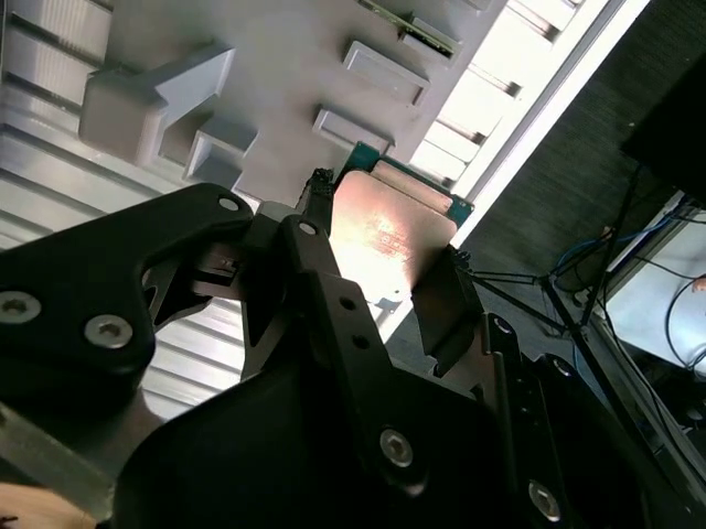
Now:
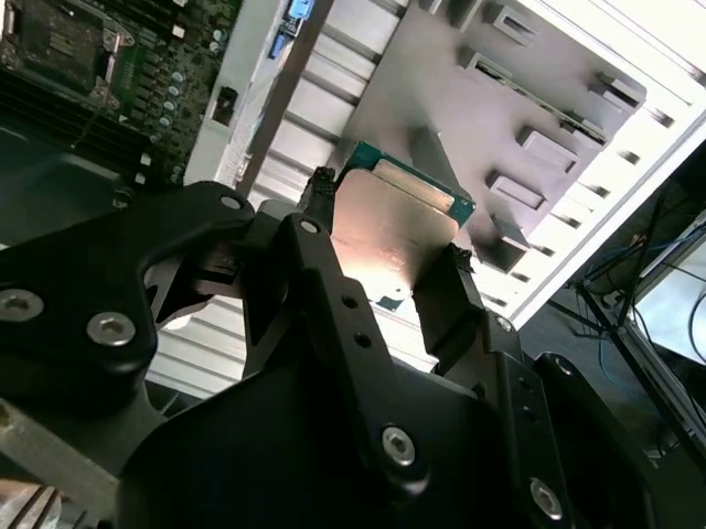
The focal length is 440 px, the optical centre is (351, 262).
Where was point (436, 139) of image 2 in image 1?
[211, 51]
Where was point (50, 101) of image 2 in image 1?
out of view
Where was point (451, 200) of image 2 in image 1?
moved
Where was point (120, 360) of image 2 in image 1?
on the gripper
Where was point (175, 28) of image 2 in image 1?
out of view
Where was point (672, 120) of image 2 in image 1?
[558, 31]
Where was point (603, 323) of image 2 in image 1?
[567, 322]
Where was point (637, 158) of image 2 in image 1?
[516, 87]
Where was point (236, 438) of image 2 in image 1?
on the gripper
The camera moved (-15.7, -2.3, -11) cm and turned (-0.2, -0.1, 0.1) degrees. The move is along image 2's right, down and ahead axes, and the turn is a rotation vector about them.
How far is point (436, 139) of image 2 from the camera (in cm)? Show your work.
Match in image 1: (211, 51)
Lens distortion: small
Corrected for the turn = (211, 51) rotated by (0.2, 0.1, -0.1) degrees = (211, 49)
Parallax in x = 211 − 436 = -225 px
Pixels from centre = 211 − 351 = -140 px
Depth = (focal length × move right − pixels from centre × move ahead) ÷ parallax = (440 × (-15.7) − (-140) × (-11)) ÷ (-225) = (-6908 − 1540) ÷ (-225) = -8448 ÷ (-225) = 37.5 cm
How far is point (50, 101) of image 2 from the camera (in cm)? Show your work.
Match in image 1: out of view, so can't triangulate
Depth ≈ 37.2 cm
